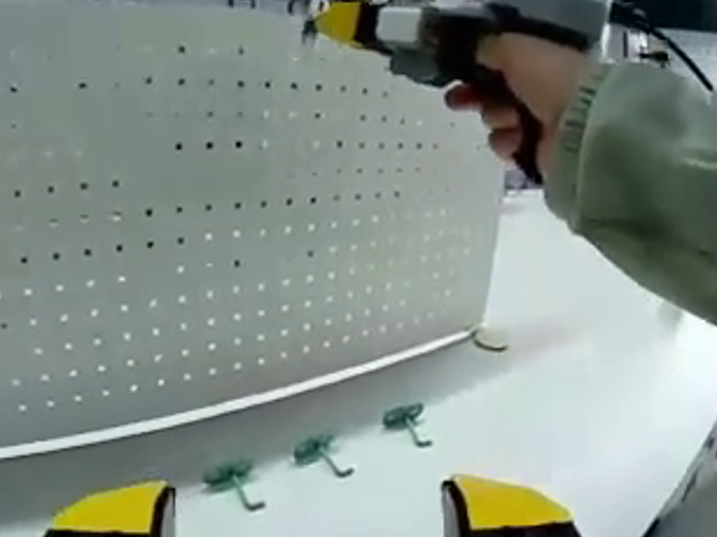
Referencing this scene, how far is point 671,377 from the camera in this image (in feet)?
1.865

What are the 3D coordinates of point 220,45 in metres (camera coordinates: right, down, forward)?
(-0.105, -0.175, 0.349)

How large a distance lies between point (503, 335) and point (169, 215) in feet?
1.605

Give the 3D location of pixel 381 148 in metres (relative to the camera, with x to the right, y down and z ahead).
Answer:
(0.024, -0.118, 0.479)

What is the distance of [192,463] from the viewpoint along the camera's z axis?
14.88 inches

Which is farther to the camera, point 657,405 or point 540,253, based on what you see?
point 540,253

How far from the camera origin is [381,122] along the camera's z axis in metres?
0.469

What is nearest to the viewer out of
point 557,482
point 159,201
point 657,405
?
point 159,201

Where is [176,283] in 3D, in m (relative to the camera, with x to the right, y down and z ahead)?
(-0.150, 0.013, 0.389)

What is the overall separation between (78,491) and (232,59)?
1.212 feet

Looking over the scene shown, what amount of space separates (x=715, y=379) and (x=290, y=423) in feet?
1.921

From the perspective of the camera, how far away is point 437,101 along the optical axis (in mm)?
509

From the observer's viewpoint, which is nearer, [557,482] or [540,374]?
[557,482]

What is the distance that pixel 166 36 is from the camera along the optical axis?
0.321 metres

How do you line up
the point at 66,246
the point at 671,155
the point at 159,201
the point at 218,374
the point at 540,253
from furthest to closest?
the point at 540,253, the point at 218,374, the point at 159,201, the point at 66,246, the point at 671,155

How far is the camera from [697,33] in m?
4.325

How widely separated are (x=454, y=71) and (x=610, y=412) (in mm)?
431

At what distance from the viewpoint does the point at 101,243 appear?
340 mm

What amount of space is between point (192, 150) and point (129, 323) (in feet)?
0.492

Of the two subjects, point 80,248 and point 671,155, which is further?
point 80,248

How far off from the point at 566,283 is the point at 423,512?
0.687 m

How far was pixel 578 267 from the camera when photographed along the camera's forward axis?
1.024 m

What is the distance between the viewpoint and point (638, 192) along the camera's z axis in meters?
0.191
